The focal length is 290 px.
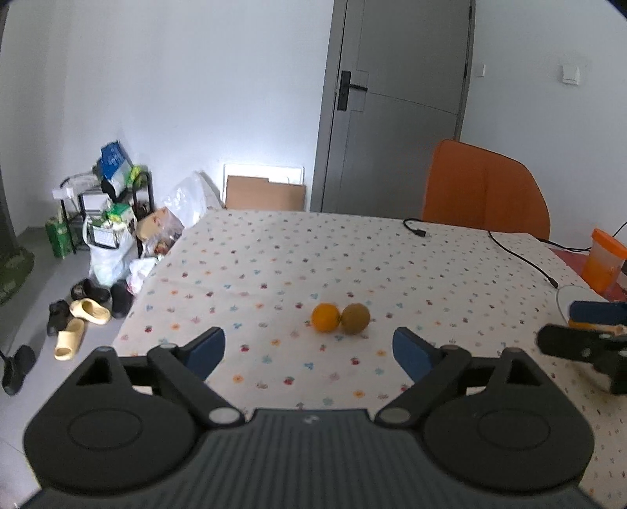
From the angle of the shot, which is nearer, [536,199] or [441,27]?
[536,199]

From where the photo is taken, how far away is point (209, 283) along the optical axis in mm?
290

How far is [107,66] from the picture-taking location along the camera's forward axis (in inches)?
44.86

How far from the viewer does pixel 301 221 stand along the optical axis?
0.45 m

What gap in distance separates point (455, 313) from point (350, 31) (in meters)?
1.60

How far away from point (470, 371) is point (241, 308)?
0.22 metres

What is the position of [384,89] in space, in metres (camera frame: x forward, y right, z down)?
(1.396, 0.414, -0.968)

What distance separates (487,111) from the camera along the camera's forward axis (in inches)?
48.85

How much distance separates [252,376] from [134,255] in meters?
1.49

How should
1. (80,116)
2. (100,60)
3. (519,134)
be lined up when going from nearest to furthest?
1. (519,134)
2. (100,60)
3. (80,116)

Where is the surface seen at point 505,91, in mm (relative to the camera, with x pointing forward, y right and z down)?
(1058, 1002, -878)

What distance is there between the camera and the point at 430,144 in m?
1.57

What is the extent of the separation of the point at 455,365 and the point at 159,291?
273 millimetres

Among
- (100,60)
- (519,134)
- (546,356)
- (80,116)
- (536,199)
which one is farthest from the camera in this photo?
(80,116)

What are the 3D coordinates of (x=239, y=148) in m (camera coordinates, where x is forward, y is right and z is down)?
(1.537, -0.404, -0.640)

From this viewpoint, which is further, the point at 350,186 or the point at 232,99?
the point at 350,186

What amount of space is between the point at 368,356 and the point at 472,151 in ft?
2.41

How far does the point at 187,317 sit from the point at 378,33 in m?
1.71

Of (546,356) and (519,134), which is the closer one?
(546,356)

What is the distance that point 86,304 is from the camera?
1.11 m

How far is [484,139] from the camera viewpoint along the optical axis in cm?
130.7

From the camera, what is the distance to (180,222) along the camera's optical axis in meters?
1.51

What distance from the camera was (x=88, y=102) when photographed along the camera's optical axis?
1.23 metres
